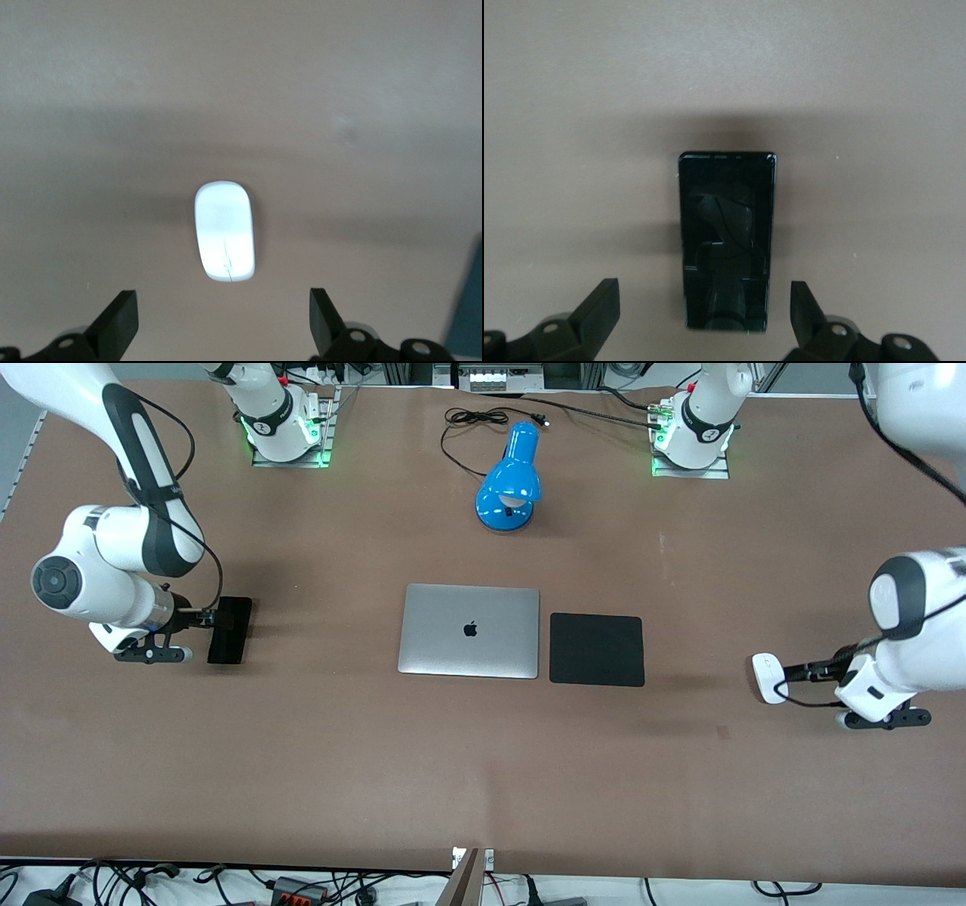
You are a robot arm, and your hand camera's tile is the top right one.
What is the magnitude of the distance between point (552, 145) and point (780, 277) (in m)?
0.210

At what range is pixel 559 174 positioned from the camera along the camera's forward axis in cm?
22.4

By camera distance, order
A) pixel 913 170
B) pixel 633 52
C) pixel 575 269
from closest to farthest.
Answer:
pixel 633 52 → pixel 913 170 → pixel 575 269

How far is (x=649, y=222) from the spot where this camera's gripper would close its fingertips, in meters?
0.091

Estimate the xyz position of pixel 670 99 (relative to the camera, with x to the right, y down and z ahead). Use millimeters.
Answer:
(-40, -58, 205)

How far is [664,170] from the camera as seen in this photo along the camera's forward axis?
221 millimetres

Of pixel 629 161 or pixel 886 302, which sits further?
pixel 886 302

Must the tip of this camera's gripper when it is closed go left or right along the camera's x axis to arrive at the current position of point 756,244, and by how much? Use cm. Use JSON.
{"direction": "right", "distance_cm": 3.3}

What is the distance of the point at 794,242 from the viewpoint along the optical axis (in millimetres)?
237

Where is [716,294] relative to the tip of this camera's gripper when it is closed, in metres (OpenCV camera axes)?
(0.002, 0.033, 0.074)

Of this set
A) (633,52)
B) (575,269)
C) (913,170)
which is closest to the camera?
(633,52)

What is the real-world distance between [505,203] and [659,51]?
0.172 m

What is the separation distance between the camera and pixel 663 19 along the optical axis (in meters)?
0.190

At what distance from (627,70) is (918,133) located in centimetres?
21.2

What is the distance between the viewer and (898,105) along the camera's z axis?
0.669 ft

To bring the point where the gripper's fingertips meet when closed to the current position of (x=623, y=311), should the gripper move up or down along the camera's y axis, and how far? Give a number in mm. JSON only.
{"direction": "down", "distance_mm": 57}

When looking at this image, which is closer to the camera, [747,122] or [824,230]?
[747,122]

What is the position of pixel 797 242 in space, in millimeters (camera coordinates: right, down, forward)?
(57, 49, 236)

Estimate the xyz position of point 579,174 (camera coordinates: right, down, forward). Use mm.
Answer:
(-114, -5, 223)

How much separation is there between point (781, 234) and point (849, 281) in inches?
2.91

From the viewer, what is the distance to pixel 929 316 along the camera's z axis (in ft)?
0.839

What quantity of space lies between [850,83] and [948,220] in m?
0.137

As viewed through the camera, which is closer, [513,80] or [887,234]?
[513,80]

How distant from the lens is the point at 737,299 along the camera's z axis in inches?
9.39

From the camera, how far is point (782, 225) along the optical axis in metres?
0.232

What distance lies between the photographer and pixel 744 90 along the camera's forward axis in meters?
0.203

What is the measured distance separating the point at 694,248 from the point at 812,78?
152 millimetres
